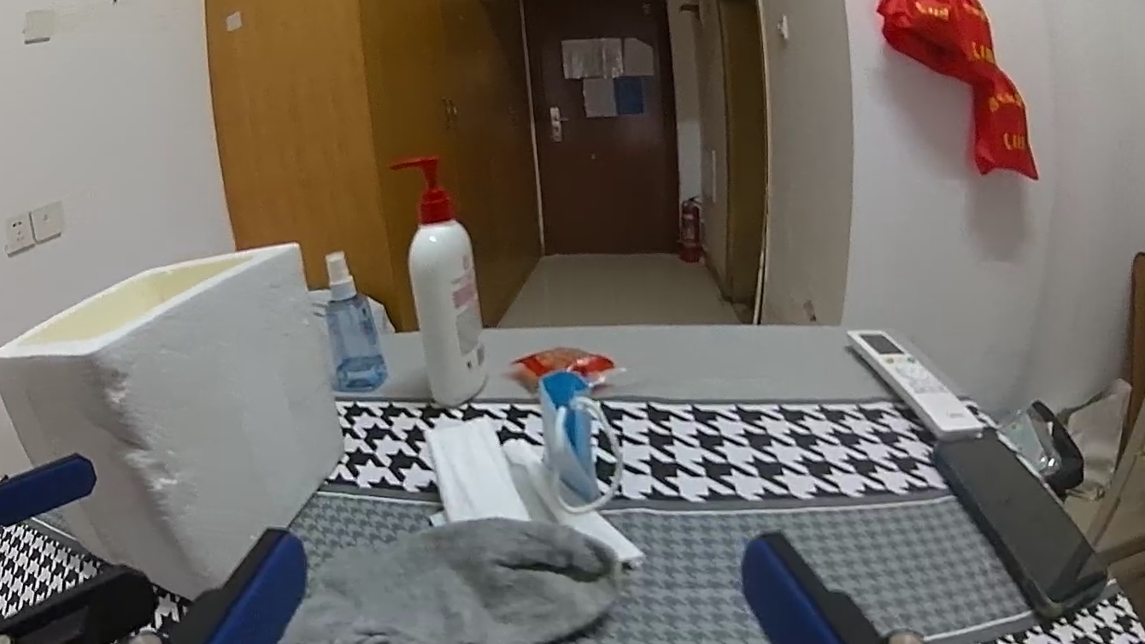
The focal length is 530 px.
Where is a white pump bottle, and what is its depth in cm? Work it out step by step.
Location: (448, 305)
Edges: (427, 158), (459, 404)
Size in the image = √((459 − 427)² + (404 − 158)²) = 248 px
Real size ≈ 19.7 cm
Depth = focal length × real size / size in the image = 530 × 19.7 / 248 = 42.1 cm
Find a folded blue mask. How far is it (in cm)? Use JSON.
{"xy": [570, 440], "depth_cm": 25.9}
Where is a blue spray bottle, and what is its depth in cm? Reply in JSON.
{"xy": [352, 331], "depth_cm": 45.3}
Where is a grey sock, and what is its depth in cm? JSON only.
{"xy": [455, 602], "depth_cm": 24.0}
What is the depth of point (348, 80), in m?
1.241
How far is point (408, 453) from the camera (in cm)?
37.3
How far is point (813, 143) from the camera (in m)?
1.261
